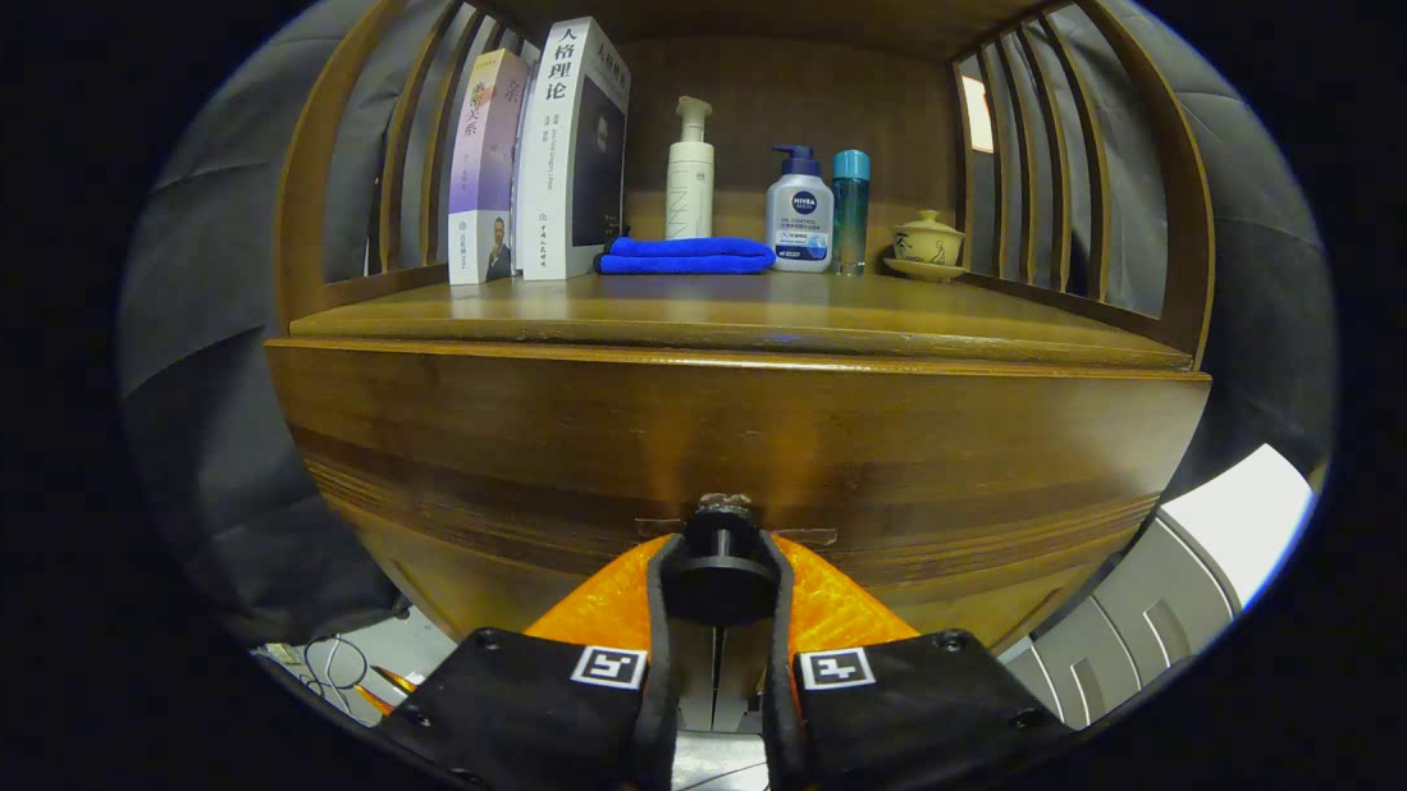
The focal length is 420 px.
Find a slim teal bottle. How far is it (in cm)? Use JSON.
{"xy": [849, 161], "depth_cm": 32.6}
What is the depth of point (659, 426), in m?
0.134
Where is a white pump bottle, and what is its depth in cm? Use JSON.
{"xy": [689, 190], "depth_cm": 33.9}
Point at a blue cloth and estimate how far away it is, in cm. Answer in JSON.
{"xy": [706, 254], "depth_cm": 30.7}
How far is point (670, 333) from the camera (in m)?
0.134
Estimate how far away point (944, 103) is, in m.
0.365
